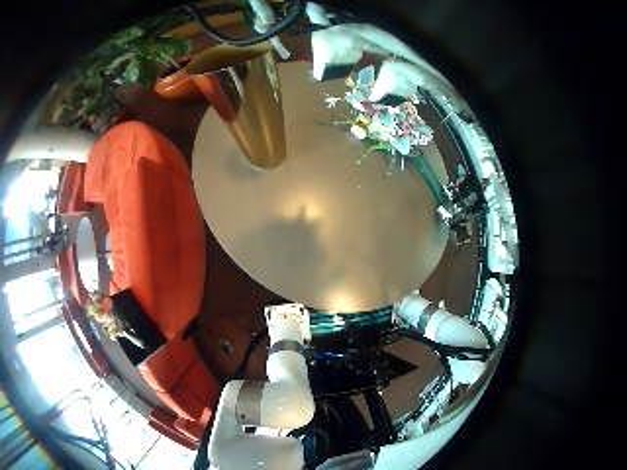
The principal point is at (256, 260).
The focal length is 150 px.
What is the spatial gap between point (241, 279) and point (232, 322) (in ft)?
1.39

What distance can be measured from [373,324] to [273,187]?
0.56m

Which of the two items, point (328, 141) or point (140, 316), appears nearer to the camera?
point (328, 141)

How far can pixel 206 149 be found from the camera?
34.9 centimetres

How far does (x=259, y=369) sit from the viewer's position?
131.1 centimetres

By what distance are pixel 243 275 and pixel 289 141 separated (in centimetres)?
94.8

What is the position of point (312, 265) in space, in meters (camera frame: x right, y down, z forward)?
(0.142, 0.012, 0.350)

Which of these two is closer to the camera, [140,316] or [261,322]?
[140,316]

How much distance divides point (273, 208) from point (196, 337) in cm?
153.2

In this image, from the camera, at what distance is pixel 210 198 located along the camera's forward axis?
37.2 centimetres

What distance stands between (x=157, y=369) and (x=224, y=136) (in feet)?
5.08

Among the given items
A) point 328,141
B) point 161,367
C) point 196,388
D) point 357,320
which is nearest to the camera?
point 328,141

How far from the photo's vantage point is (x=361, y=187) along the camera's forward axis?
293mm

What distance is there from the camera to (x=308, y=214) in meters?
0.33

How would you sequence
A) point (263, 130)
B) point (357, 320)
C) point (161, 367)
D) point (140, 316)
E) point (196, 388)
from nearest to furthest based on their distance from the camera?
point (263, 130) → point (357, 320) → point (140, 316) → point (161, 367) → point (196, 388)

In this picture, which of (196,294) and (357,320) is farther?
(196,294)

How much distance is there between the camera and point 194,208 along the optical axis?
102.7cm

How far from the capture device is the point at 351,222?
0.31m

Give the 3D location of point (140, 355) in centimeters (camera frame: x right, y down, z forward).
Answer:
(-64.5, 53.2, 58.4)

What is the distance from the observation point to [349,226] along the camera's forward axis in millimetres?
317

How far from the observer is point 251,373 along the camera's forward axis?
4.396ft

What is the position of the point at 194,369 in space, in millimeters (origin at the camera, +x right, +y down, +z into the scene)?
(-649, 1167, 1271)

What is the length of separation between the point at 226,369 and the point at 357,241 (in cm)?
173.0
